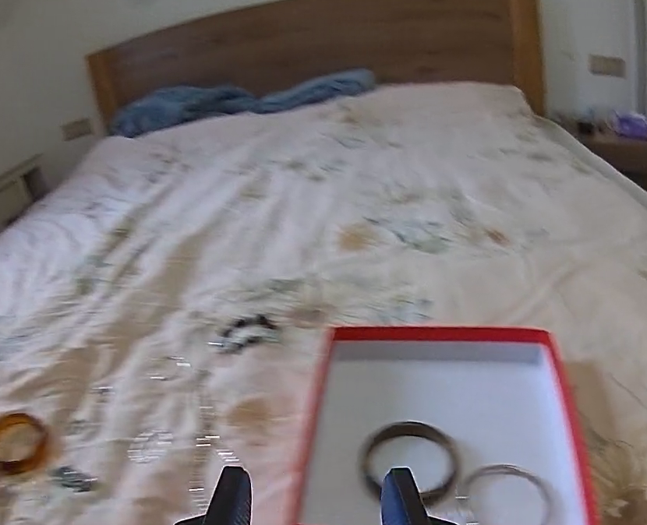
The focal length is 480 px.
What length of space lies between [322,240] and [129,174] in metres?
0.955

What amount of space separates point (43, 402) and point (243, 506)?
47.4 cm

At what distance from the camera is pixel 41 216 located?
1281 millimetres

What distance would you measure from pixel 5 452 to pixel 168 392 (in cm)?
19.7

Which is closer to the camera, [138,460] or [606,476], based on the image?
[606,476]

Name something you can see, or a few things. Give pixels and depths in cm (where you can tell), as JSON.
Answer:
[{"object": "red box", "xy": [481, 399], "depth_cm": 39.1}, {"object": "dark bangle", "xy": [410, 460]}, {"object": "thin silver bangle", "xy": [509, 494]}]

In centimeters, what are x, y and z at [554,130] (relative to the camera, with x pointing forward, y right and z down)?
(136.6, 71.9, -44.7)

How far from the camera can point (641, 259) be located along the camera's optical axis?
539mm

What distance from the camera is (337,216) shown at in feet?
2.581

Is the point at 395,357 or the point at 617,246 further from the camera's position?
the point at 617,246

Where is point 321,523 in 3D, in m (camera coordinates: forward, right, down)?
(0.305, -0.001, 0.184)

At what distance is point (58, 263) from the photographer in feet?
2.820

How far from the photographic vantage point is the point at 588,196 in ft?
2.533

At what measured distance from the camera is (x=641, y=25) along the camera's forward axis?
1540 mm

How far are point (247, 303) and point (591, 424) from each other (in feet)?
1.327

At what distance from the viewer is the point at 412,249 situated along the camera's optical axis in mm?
653

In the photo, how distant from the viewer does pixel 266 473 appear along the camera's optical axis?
1.175 feet

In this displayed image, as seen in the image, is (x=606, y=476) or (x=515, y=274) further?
(x=515, y=274)
